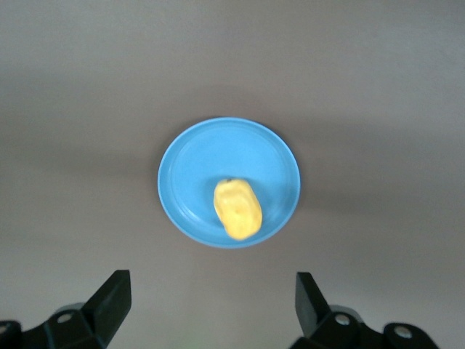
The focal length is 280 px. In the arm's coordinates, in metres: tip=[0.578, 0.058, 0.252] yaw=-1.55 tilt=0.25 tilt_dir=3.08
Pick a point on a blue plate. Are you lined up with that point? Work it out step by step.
Blue plate: at (221, 148)
Where the gripper would land: (228, 156)
Offset right in the image ≈ -0.009 m
Offset up in the image ≈ 0.011 m
Image right, in the arm's axes = (cos(yaw), sin(yaw)) = (cos(-1.55), sin(-1.55)) = (0.021, -1.000)
Image up, in the arm's axes = (-sin(yaw), cos(yaw)) = (1.000, 0.021)
Move = offset right × image right + offset up × image up = -0.009 × (0.021, -1.000) + 0.011 × (1.000, 0.021) = (0.011, 0.009) m
New position = tip + move = (0.578, 0.058) + (0.011, 0.009) = (0.589, 0.067) m
Distance to move = √(0.011² + 0.009²) = 0.014 m
Lined up (within 0.02 m)? 0.014 < 0.02, so yes
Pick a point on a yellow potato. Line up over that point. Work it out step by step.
Yellow potato: at (237, 209)
Where the gripper would land: (228, 156)
Offset right in the image ≈ 0.013 m
Offset up in the image ≈ -0.059 m
Image right, in the arm's axes = (cos(yaw), sin(yaw)) = (cos(-1.55), sin(-1.55)) = (0.021, -1.000)
Image up, in the arm's axes = (-sin(yaw), cos(yaw)) = (1.000, 0.021)
Move = offset right × image right + offset up × image up = 0.013 × (0.021, -1.000) + (-0.059) × (1.000, 0.021) = (-0.059, -0.014) m
New position = tip + move = (0.578, 0.058) + (-0.059, -0.014) = (0.519, 0.044) m
Distance to move = √((-0.059)² + (-0.014)²) = 0.061 m
Lined up before the move (within 0.02 m)? 0.061 ≥ 0.02, so no
